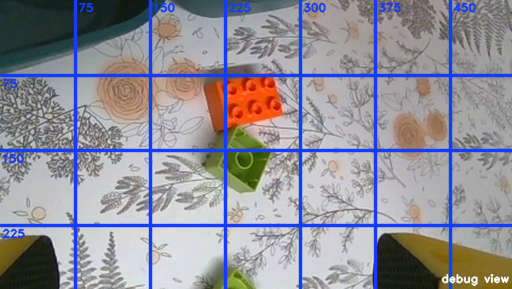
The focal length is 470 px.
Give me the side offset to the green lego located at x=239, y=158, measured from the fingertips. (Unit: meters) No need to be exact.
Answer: right 0.02m
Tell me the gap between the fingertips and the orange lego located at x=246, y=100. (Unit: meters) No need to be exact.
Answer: 0.23m
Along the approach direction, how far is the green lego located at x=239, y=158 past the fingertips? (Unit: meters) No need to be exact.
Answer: 0.19m
